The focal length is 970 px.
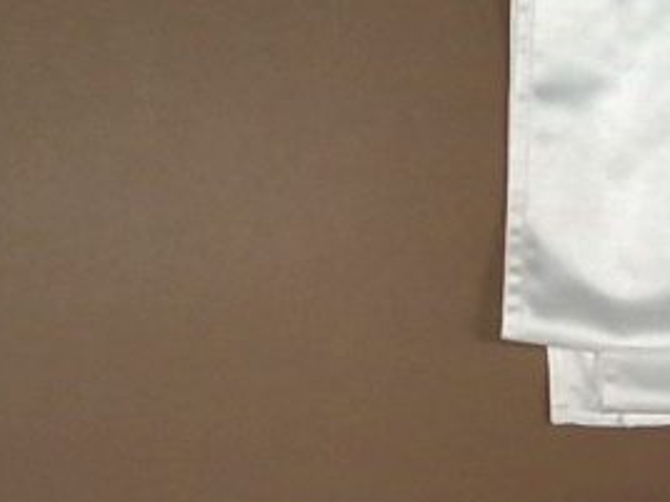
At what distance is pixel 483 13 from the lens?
600 millimetres

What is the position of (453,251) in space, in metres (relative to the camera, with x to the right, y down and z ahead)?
(0.074, 0.000, 0.599)

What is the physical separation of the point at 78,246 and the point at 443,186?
22.8 cm

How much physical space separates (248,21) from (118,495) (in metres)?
0.305

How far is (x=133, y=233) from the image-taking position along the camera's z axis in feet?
2.068

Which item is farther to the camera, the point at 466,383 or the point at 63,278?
the point at 63,278

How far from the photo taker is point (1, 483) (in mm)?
640

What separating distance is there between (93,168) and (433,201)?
0.209 m

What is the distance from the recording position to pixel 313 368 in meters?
0.611

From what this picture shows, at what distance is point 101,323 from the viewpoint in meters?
0.632

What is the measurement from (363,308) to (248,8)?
192 millimetres

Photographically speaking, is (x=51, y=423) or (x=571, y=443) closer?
(x=571, y=443)

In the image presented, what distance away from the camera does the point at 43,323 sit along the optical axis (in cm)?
63.8

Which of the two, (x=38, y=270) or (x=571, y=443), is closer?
(x=571, y=443)

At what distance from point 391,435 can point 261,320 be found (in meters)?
0.108

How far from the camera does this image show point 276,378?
2.016ft

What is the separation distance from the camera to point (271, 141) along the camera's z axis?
2.030 feet

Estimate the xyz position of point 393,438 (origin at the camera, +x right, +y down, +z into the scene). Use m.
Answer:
(0.037, 0.117, 0.602)

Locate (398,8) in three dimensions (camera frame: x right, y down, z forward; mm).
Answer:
(41, -144, 609)

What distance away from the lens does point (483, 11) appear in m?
0.600

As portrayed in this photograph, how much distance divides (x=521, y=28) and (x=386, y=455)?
0.897 ft
